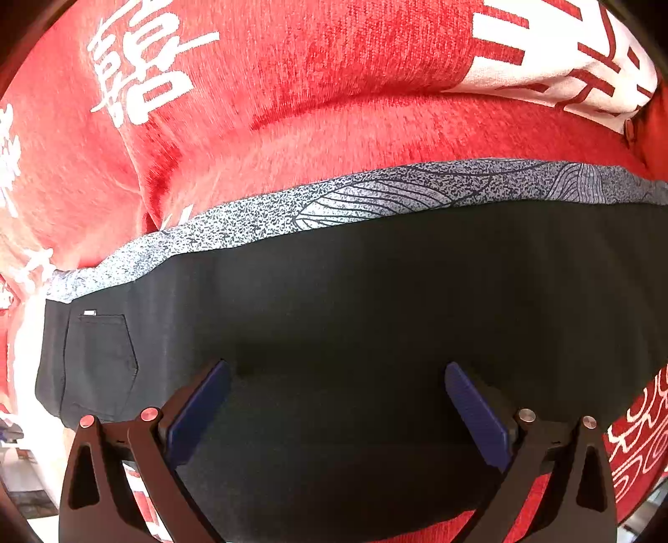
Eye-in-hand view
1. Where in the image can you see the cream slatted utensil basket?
I don't see the cream slatted utensil basket anywhere in the frame.
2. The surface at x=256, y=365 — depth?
~0.114 m
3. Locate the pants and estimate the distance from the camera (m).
x=375, y=292, 0.120 m
